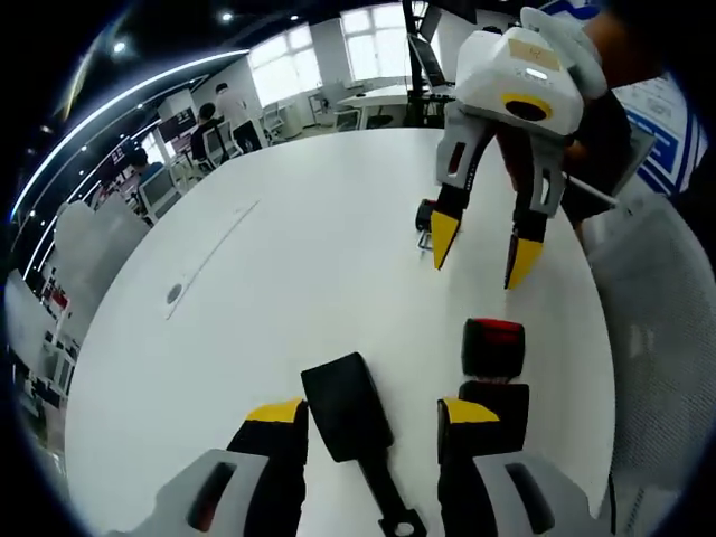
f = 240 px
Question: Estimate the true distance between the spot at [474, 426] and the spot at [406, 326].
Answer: Around 0.139 m, point to point.

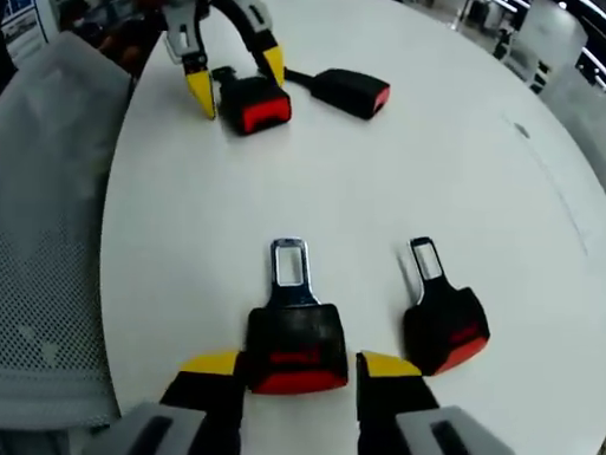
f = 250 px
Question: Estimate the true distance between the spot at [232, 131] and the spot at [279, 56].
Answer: Around 0.088 m, point to point.

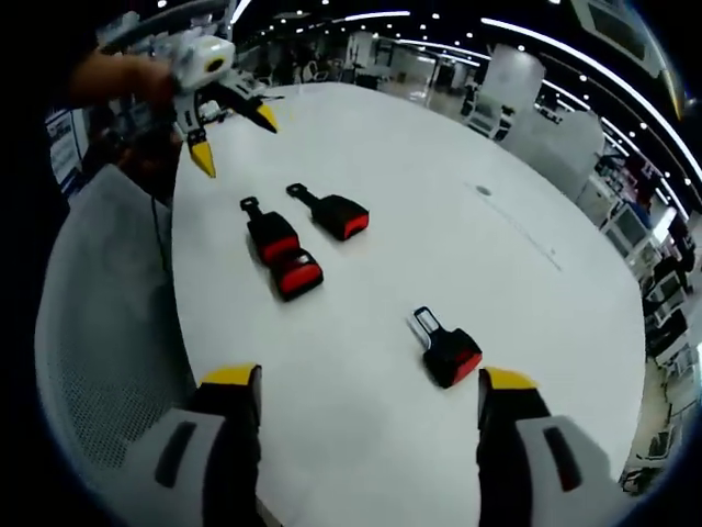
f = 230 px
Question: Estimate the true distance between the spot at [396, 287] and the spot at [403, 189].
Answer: Around 0.221 m, point to point.

